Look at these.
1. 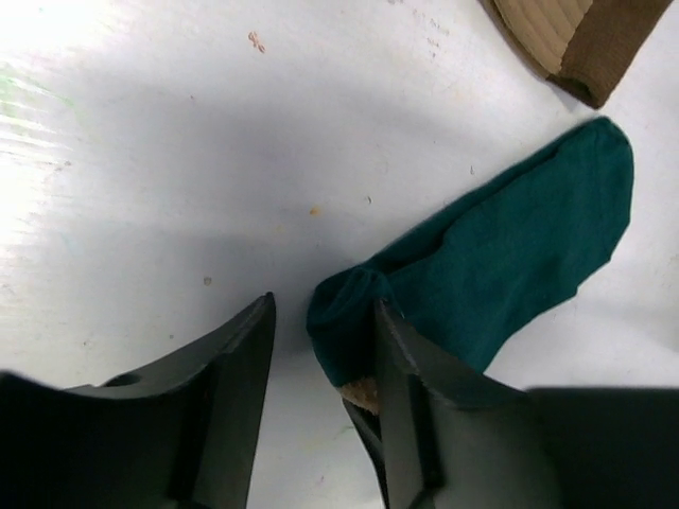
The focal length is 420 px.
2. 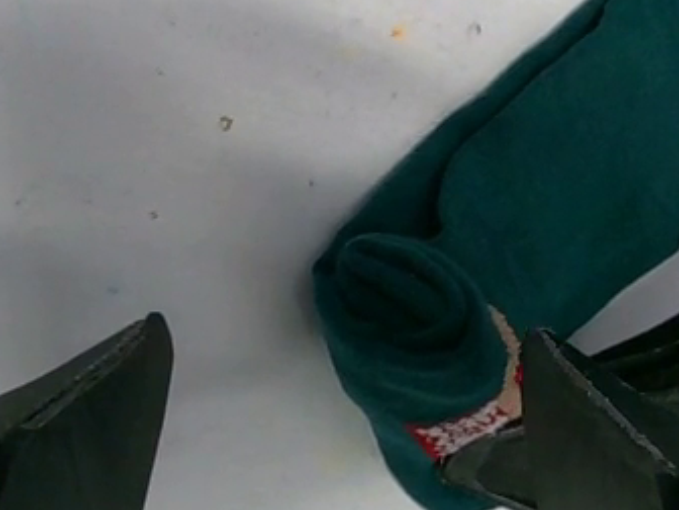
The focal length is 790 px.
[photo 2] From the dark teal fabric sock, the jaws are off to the left as seen in the photo.
